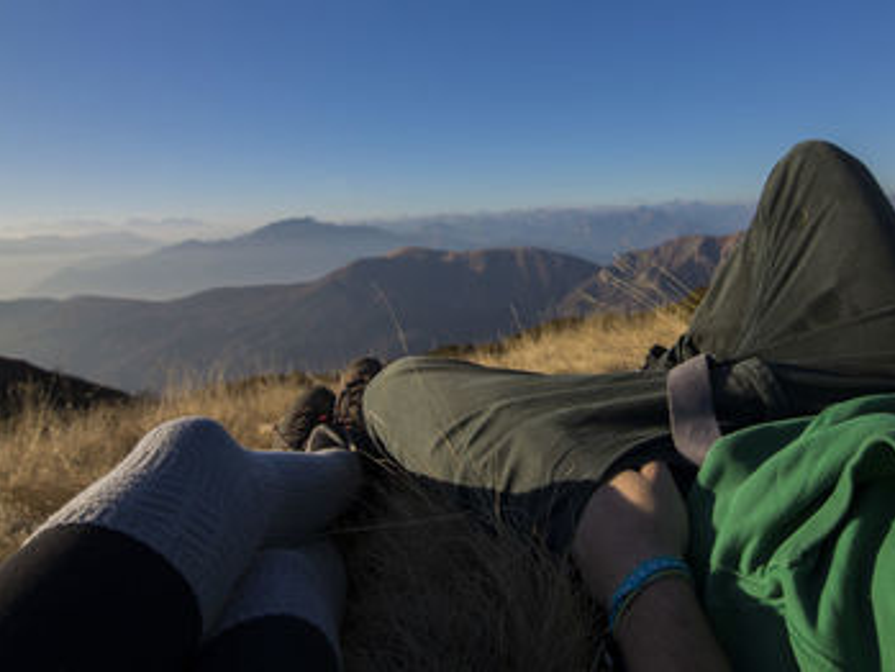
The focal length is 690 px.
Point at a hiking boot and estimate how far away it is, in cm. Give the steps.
Pixel: (355, 401)
Endpoints: (352, 447), (362, 357)
Size in pixels = √((362 - 352)² + (447 - 357)²) = 91 px
True size ≈ 13.5 cm
Depth = focal length · true size / size in pixels = 690 · 13.5 / 91 = 102.4 cm
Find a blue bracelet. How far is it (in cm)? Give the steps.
Pixel: (642, 583)
Endpoints: (606, 616), (678, 557)
Size in pixels = √((678 - 606)² + (616 - 557)²) = 93 px
True size ≈ 6.7 cm
Depth = focal length · true size / size in pixels = 690 · 6.7 / 93 = 49.7 cm
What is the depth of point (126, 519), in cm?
46.7
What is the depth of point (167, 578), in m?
0.456
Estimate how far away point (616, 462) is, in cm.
59.6
